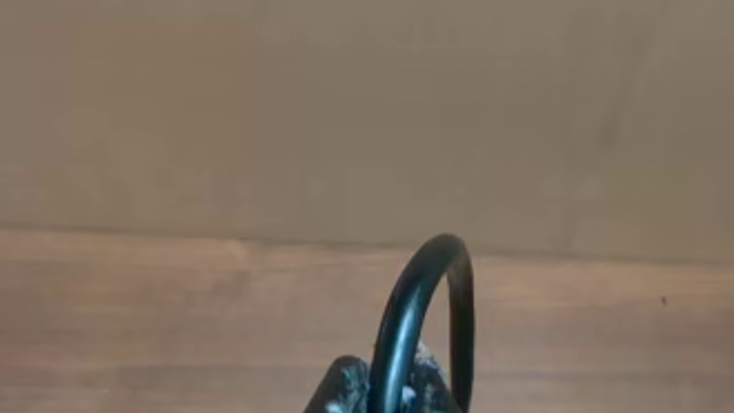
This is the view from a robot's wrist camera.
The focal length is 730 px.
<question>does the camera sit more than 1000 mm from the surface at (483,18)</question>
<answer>No.</answer>
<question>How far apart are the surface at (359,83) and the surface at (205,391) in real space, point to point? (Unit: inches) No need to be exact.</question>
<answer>13 in.</answer>
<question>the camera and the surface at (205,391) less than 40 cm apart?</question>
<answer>No.</answer>
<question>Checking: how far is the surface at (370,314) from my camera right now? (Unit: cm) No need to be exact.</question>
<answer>78 cm.</answer>
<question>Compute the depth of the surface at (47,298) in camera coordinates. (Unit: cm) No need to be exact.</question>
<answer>74 cm.</answer>
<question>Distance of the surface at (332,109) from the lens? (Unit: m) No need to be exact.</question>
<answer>0.72 m.</answer>
